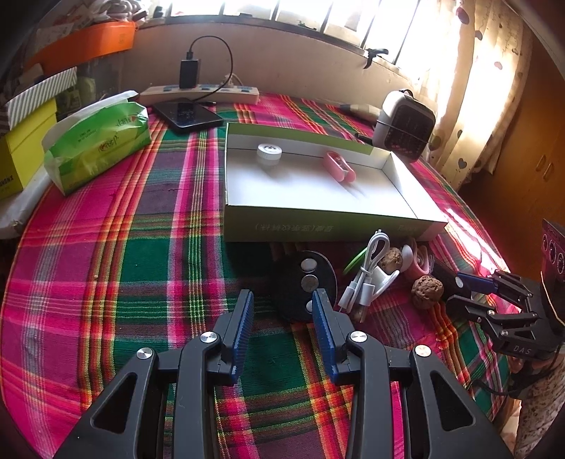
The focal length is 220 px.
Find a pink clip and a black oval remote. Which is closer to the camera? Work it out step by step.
Pink clip: at (340, 166), depth ≈ 25.2 cm
Black oval remote: at (311, 282), depth ≈ 13.0 cm
Comparison: 13.0 < 25.2
Closer to the camera: black oval remote
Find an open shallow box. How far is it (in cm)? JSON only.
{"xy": [318, 219], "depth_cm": 15.5}
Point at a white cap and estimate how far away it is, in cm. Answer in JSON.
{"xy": [269, 153], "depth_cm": 21.8}
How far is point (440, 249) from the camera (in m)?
0.224
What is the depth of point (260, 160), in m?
0.225
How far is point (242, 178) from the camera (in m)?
0.208
